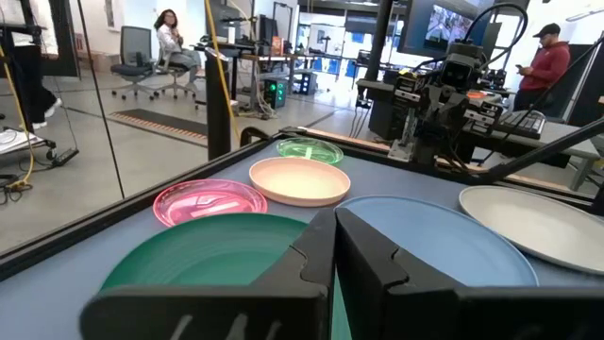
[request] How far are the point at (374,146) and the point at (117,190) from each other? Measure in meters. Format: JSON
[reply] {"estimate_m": 2.03}
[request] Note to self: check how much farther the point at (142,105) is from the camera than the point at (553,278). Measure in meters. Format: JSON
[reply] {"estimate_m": 3.79}
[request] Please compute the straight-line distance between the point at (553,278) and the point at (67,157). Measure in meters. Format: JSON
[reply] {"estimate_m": 3.07}
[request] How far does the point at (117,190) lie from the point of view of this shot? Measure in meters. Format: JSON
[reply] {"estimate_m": 2.15}
